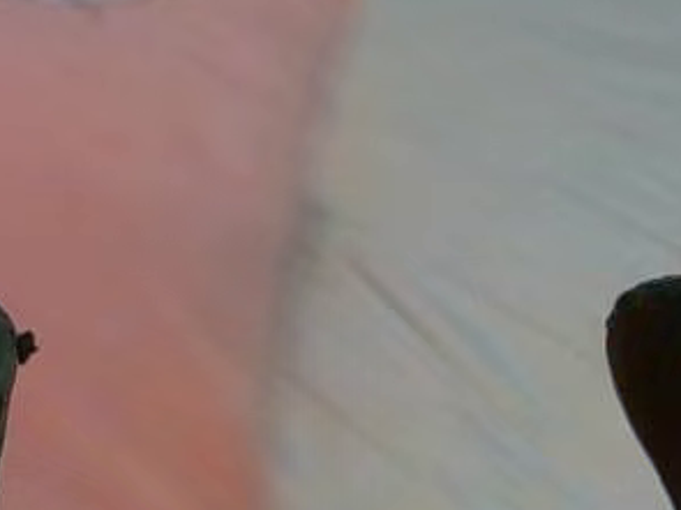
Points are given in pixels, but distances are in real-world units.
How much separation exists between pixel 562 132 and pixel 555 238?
0.113m

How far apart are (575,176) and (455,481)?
23.5 centimetres

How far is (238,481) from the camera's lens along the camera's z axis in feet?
0.658

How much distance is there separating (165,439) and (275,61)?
0.563ft

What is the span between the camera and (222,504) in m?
0.191

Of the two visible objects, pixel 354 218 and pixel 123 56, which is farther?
pixel 354 218

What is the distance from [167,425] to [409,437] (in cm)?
16.3

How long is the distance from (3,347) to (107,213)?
0.132 m

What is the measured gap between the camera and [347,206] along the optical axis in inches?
18.28

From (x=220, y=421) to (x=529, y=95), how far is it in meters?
0.427

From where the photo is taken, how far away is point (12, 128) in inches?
9.64

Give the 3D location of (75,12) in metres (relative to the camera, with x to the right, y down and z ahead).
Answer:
(-0.087, -0.078, 0.300)

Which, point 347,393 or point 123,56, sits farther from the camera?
point 347,393

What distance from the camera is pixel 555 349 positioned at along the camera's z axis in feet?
1.276

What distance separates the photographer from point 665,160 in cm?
53.4

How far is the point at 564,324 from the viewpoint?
1.326 feet

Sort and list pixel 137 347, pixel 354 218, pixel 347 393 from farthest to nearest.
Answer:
pixel 354 218
pixel 347 393
pixel 137 347

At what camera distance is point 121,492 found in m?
0.174

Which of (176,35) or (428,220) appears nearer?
(176,35)

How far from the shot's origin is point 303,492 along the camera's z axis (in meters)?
0.314

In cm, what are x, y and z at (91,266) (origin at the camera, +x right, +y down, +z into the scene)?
(-5.8, 0.3, 21.4)

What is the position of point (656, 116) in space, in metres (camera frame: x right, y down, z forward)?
(0.183, -0.081, 0.576)

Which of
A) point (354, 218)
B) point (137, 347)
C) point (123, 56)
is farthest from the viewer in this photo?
point (354, 218)
